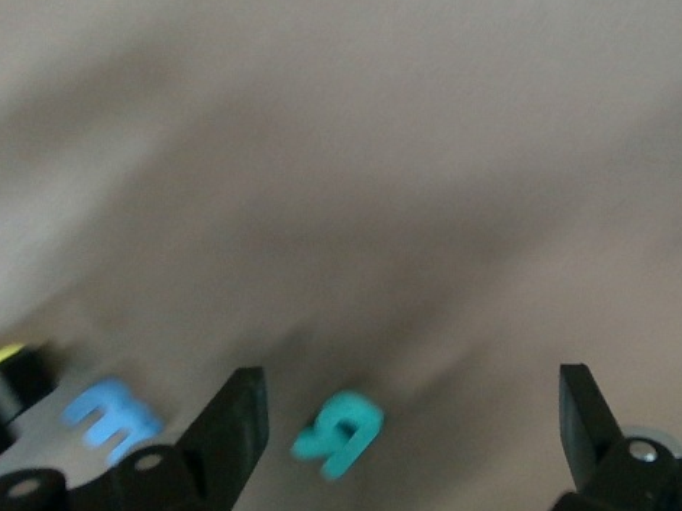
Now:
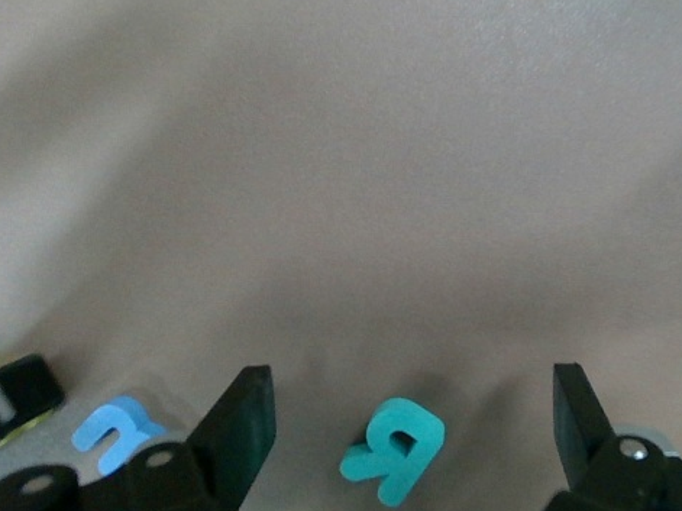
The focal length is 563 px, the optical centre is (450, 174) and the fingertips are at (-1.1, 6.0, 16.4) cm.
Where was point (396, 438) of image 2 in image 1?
[340, 427]
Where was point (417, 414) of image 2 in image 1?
[361, 407]
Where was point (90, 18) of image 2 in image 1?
[95, 45]
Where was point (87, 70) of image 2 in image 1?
[91, 94]
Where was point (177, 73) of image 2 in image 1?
[179, 91]
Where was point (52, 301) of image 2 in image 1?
[48, 296]
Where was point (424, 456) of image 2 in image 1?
[365, 440]
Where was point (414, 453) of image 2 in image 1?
[355, 438]
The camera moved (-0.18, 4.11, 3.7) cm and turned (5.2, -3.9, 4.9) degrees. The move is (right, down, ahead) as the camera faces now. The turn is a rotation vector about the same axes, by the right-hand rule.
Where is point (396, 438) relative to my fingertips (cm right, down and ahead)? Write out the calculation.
In image 1: (340, 427)
Lens distortion: small
With the camera's turn undone = (340, 427) rotated by (-5.2, 3.9, -4.9) degrees = (400, 496)
Shift in y = 496 - 438 = 58 px
Pixels from centre = 496 - 174 = 322 px
Depth = (focal length × move down - pixels from centre × move ahead) / shift = (563 × 4.11 - 322 × 3.7) / 58 = (2313.93 - 1191.4) / 58 = 1122.53 / 58 = 19.4 cm
Right of the camera = (x - centre x) × depth / focal length = (396 - 450) × 19.4 / 563 = -1.9 cm
Down from the camera = (y - centre y) × depth / focal length = (438 - 174) × 19.4 / 563 = 9.1 cm
Offset = (right, down, depth) - fingertips = (-1.9, 9.1, 19.4) - (-1.1, 6.0, 16.4) = (-0.8, 3.1, 3.0) cm
Is that point where the fingertips would close? no
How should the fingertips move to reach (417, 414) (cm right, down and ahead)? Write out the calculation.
In image 1: (361, 407)
Lens distortion: small
With the camera's turn undone = (361, 407) rotated by (-5.2, 3.9, -4.9) degrees = (420, 473)
Shift in y = 473 - 414 = 59 px
Pixels from centre = 473 - 174 = 299 px
Depth = (focal length × move down - pixels from centre × move ahead) / shift = (563 × 4.11 - 299 × 3.7) / 59 = (2313.93 - 1106.3) / 59 = 1207.63 / 59 = 20.5 cm
Right of the camera = (x - centre x) × depth / focal length = (417 - 450) × 20.5 / 563 = -1.2 cm
Down from the camera = (y - centre y) × depth / focal length = (414 - 174) × 20.5 / 563 = 8.7 cm
Offset = (right, down, depth) - fingertips = (-1.2, 8.7, 20.5) - (-1.1, 6.0, 16.4) = (-0.1, 2.7, 4.1) cm
Is that point where the fingertips would close? no
